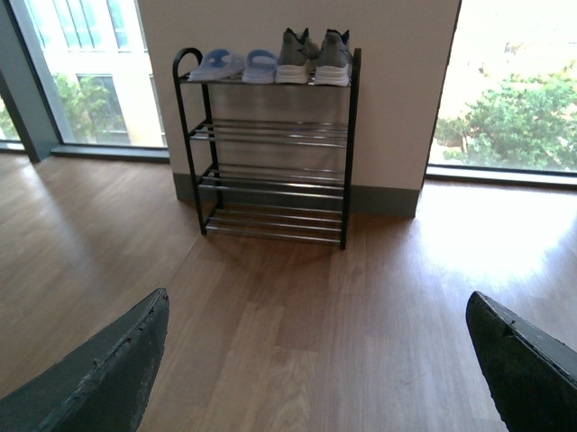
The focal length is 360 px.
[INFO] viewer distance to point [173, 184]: 160 centimeters
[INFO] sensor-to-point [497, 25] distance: 127 centimeters
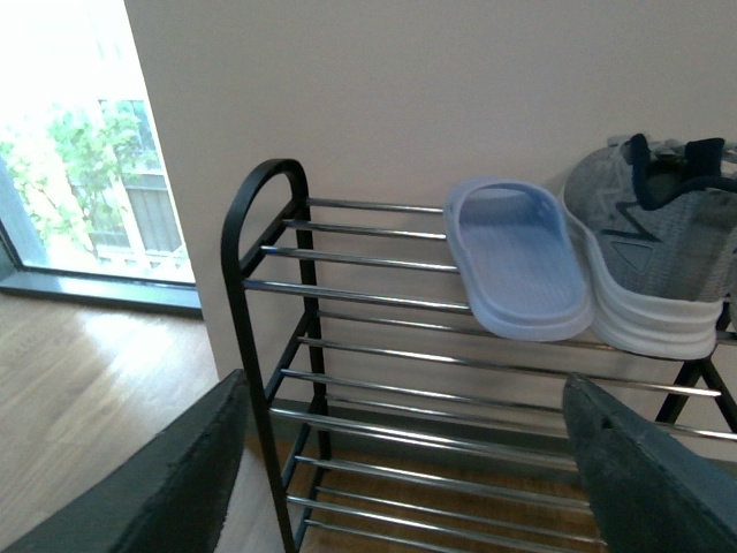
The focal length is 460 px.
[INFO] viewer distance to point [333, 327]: 68 centimeters
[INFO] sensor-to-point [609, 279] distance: 31 centimeters
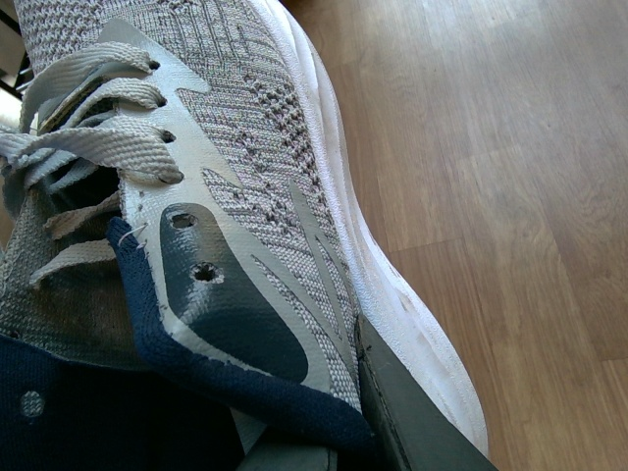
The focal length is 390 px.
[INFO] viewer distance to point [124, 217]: 7 centimeters
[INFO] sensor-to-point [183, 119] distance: 9 centimeters
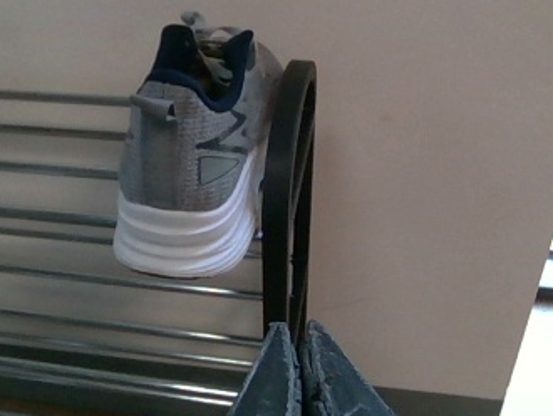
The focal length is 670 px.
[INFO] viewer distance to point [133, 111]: 33 centimeters
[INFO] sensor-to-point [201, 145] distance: 35 centimeters
